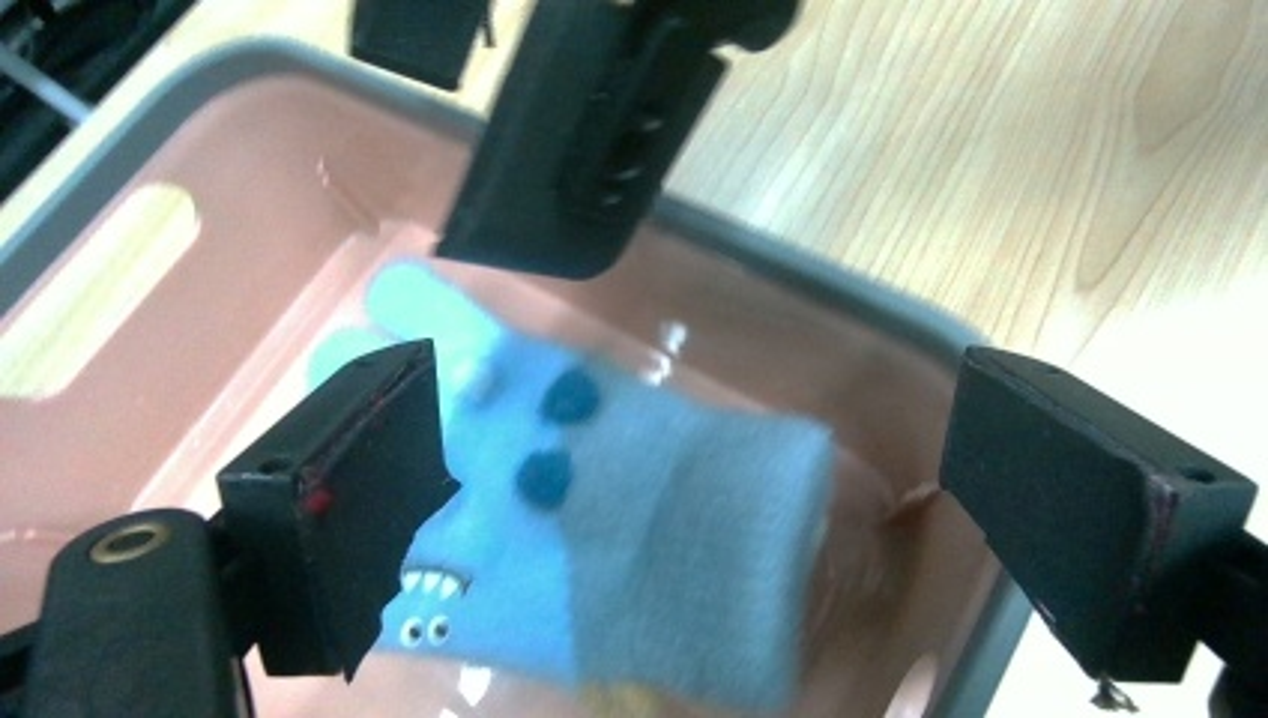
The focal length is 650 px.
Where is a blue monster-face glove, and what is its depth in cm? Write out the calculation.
Position in the image: (608, 560)
Edges: (551, 680), (603, 364)
Apparent size = √((603 − 551)² + (680 − 364)²) = 320 px
Actual size ≈ 6.9 cm
Distance = focal length × actual size / apparent size = 650 × 6.9 / 320 = 14.0 cm
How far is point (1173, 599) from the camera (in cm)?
6.5
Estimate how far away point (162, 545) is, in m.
0.06
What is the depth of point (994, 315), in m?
0.21
